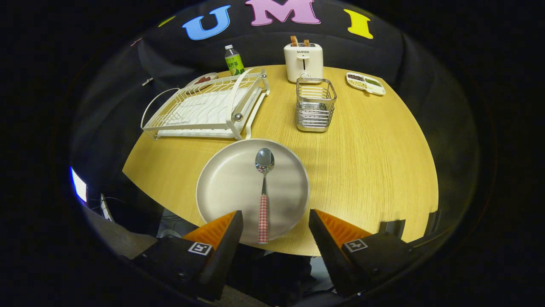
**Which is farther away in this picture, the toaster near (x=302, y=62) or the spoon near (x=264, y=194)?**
The more distant is the toaster.

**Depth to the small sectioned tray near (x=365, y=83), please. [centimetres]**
Somewhere near 35.3 centimetres.

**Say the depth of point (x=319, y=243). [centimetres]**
Looks like 9.9 centimetres.

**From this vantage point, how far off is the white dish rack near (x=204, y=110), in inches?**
I'd say 15.1 inches.

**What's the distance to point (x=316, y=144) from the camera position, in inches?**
About 10.3 inches from the camera.

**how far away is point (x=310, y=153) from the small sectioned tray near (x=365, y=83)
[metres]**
Straight line: 0.414 metres.

